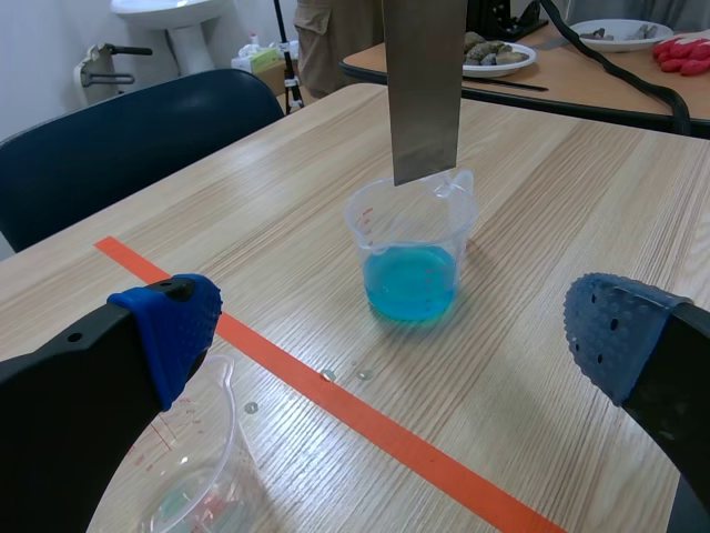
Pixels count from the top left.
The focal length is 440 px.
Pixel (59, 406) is two hundred two millimetres above the table.
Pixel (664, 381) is one hundred ninety-one millimetres above the table.
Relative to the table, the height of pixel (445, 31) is two hundred five millimetres.
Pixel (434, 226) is forty-two millimetres above the table.
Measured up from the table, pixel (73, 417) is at one hundred ninety-eight millimetres.
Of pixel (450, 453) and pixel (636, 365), pixel (450, 453) is lower.
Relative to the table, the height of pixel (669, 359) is one hundred ninety-five millimetres.
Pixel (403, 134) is one hundred fifty-two millimetres above the table.
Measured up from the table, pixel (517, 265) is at zero millimetres.
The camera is two hundred sixty-one millimetres above the table.
